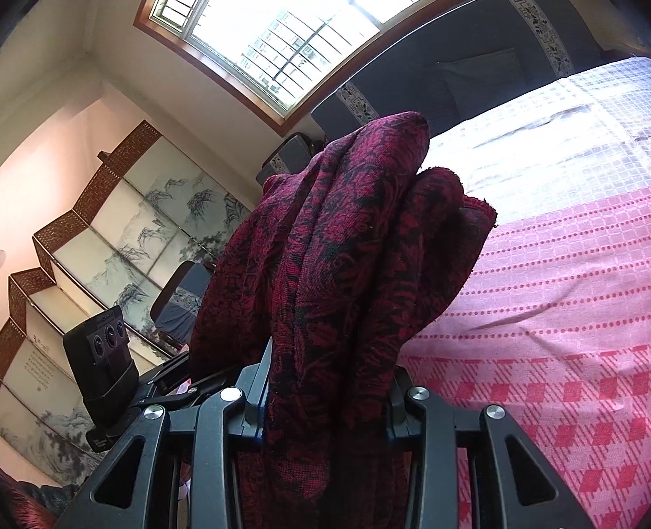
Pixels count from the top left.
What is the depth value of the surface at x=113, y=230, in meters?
~1.568m
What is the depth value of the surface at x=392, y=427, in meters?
~0.065m
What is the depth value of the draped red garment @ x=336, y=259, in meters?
~0.078m
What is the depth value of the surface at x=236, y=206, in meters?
~2.067m
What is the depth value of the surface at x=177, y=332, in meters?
~1.436m
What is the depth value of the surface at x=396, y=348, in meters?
~0.079m
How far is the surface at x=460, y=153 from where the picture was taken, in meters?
~0.328m
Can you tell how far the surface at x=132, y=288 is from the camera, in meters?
~1.586m
